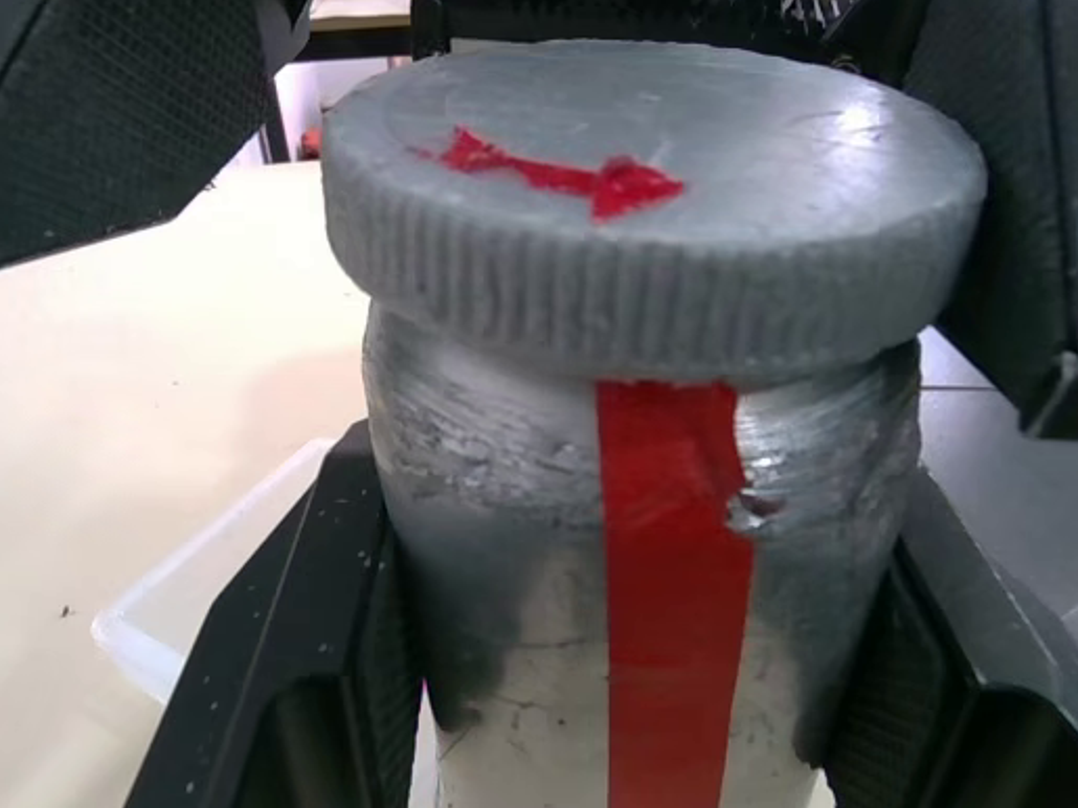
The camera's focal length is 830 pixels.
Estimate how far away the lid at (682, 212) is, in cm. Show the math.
Actual size ≈ 4.5 cm
Edge pixels: (327, 199), (973, 223)
Apparent size = √((973 - 327)² + (223 - 199)²) = 646 px
Distance from the camera = focal length · actual size / apparent size = 830 · 4.5 / 646 = 5.8 cm
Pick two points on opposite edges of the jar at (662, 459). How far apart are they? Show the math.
Actual size ≈ 4.2 cm
Edge pixels: (377, 459), (917, 459)
Apparent size = 917 - 377 = 540 px
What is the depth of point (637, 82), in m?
0.070
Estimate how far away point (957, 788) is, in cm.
6.1
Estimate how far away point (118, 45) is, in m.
0.066
